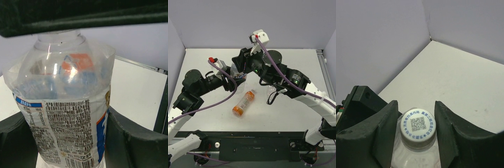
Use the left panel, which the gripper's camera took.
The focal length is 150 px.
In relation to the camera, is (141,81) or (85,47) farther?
(141,81)

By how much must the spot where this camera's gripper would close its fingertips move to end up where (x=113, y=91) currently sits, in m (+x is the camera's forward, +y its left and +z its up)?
(0.511, -0.139, -0.014)

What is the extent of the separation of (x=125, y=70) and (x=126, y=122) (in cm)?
69.1

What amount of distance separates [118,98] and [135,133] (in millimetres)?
581

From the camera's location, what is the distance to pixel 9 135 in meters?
0.07

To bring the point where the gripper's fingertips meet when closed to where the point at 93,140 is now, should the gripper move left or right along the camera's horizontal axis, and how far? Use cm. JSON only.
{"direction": "right", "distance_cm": 1.7}

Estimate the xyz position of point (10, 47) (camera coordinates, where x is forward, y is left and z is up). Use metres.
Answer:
(0.719, 0.358, 0.176)

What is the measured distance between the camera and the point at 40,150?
10.3cm

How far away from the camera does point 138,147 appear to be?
0.176 feet

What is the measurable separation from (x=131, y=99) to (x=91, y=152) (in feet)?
1.86

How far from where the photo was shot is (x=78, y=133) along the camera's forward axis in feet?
0.28

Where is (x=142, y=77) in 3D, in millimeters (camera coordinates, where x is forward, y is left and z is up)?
(718, -273, 28)

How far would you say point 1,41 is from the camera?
2.165 feet

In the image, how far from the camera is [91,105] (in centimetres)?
8.0

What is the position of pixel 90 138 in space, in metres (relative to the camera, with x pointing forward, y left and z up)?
(0.091, -0.004, -0.033)

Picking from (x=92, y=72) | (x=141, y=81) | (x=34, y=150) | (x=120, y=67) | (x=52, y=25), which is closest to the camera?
(x=52, y=25)

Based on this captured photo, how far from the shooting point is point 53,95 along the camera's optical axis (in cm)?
7.6

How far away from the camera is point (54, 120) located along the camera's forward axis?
0.08 meters

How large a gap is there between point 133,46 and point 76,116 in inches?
31.21

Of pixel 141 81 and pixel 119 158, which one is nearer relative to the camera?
pixel 119 158

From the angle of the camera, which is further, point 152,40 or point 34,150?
point 152,40

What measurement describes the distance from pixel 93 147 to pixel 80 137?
15mm

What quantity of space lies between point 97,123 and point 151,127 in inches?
20.97

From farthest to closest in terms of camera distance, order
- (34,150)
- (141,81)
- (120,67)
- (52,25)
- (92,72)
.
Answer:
(120,67), (141,81), (34,150), (92,72), (52,25)

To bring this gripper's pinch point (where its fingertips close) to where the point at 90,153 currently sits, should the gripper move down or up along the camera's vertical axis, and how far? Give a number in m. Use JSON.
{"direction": "down", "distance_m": 0.026}

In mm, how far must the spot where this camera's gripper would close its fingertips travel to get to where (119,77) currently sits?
602

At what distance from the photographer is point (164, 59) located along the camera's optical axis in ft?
2.52
